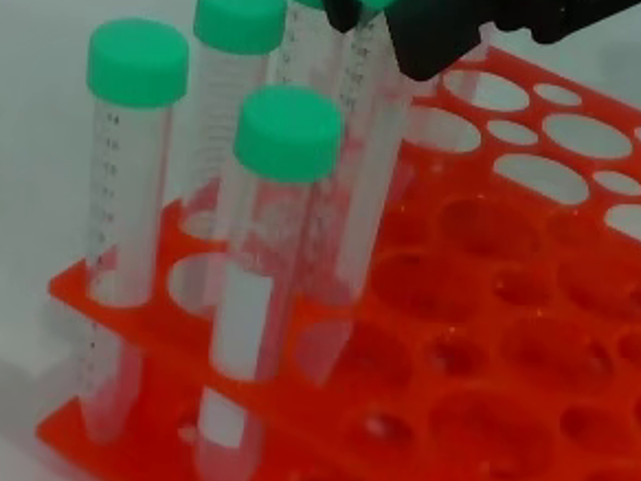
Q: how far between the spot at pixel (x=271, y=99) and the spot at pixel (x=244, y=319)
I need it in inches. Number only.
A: 2.0
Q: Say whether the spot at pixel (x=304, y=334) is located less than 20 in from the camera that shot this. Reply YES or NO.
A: YES.
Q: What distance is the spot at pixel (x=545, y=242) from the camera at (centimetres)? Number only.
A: 35.6
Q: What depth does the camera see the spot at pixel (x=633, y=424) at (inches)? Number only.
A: 11.7
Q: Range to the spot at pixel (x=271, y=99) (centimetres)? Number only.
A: 25.6
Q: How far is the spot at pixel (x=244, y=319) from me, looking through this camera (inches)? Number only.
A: 11.0
